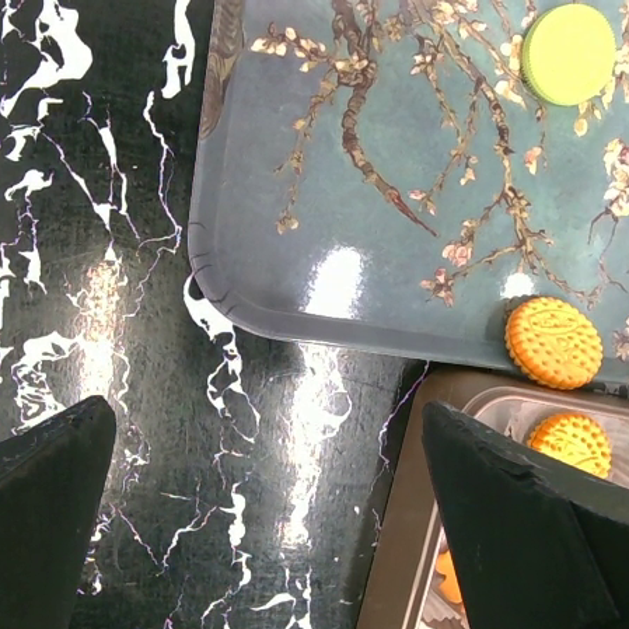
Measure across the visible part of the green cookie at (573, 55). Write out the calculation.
Actual span ≈ 4.6 cm
Endpoints: (520, 55), (617, 55)
Span in pixels = 617 - 520 = 97 px
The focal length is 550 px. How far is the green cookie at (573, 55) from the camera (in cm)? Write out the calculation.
Distance = focal length * actual span / span in pixels = 550 * 4.6 / 97 = 26.1 cm
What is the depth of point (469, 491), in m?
0.12
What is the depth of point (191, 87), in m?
0.25
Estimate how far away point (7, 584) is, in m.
0.09
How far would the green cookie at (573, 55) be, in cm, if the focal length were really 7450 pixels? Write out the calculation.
Distance = focal length * actual span / span in pixels = 7450 * 4.6 / 97 = 353.3 cm
